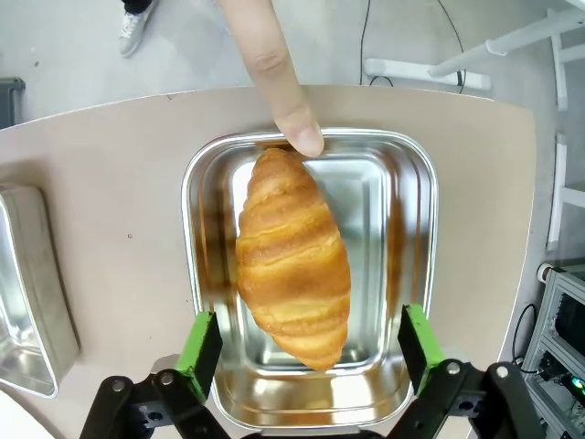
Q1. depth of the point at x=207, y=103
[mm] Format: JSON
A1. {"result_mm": 196}

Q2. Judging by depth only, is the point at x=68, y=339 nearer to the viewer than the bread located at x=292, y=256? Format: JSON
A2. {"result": false}

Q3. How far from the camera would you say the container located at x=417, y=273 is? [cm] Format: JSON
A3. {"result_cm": 17.7}

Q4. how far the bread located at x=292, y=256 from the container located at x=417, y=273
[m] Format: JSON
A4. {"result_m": 0.072}

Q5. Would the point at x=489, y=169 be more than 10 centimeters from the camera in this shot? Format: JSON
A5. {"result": true}

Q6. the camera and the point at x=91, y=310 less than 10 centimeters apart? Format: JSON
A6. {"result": false}

